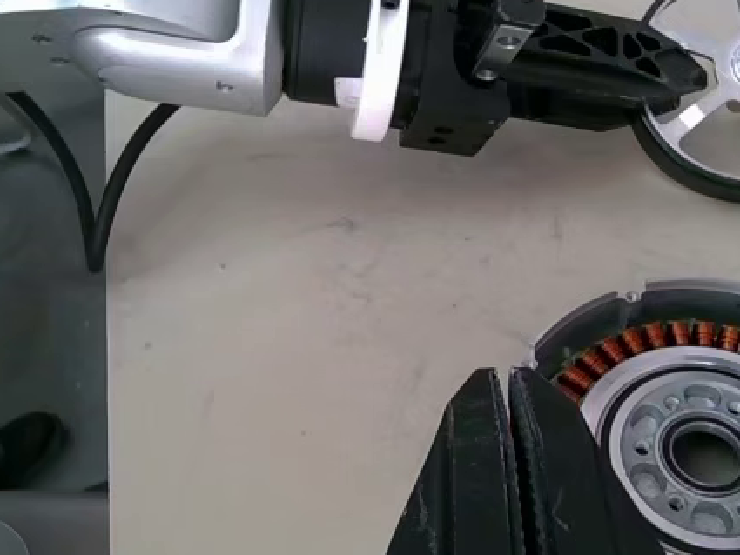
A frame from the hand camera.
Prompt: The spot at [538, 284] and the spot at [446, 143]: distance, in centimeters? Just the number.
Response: 5

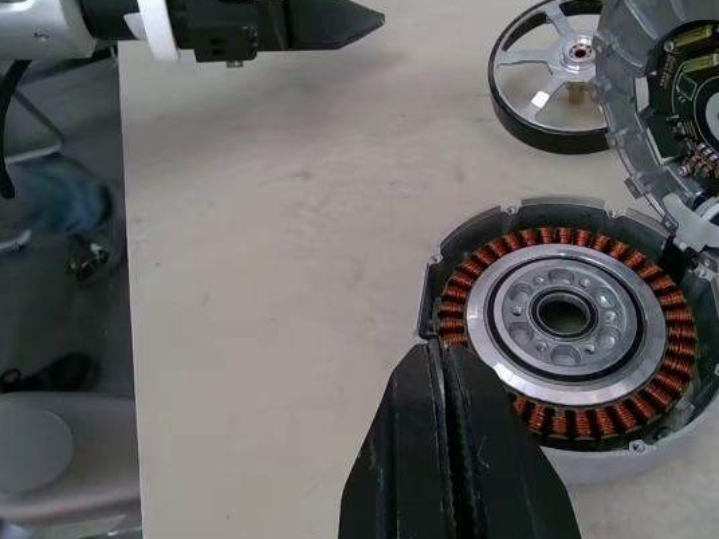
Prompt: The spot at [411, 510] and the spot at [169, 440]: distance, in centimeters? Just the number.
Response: 13

